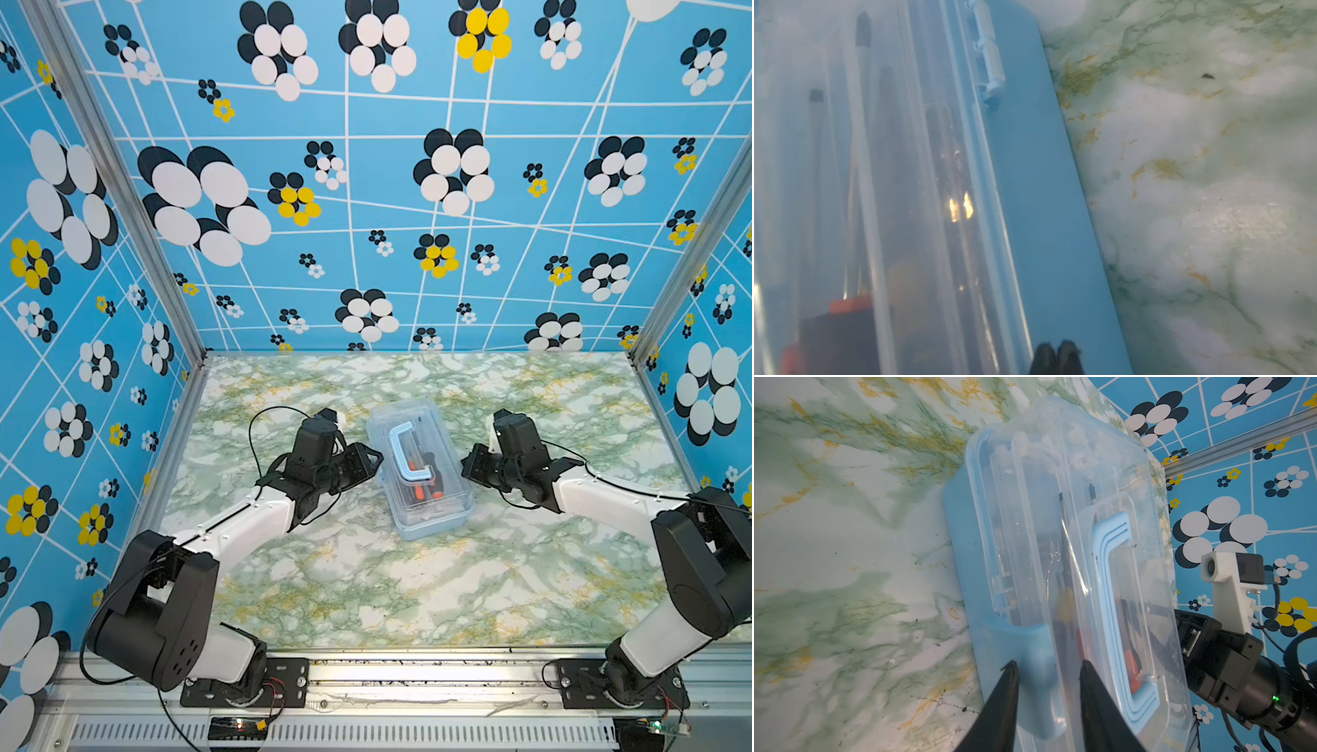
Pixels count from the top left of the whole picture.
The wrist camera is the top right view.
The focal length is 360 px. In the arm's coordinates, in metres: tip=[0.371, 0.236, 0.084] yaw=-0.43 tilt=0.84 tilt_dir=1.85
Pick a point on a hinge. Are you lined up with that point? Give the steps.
Hinge: pixel (983, 25)
Going straight down, the gripper lands at: (1147, 303)
Offset right in the image ≈ -0.027 m
Offset up in the image ≈ 0.095 m
Image right, in the arm's axes = (cos(yaw), sin(yaw)) = (cos(-0.43), sin(-0.43)) = (0.909, -0.417)
Image up, in the arm's axes = (-sin(yaw), cos(yaw)) = (0.417, 0.909)
Move = offset right × image right + offset up × image up = -0.027 × (0.909, -0.417) + 0.095 × (0.417, 0.909) = (0.015, 0.098) m
Goal = tip + move = (0.371, 0.236) + (0.015, 0.098) = (0.386, 0.334) m
Distance to move = √(0.015² + 0.098²) = 0.099 m
Lined up (within 0.02 m)? 0.099 ≥ 0.02, so no
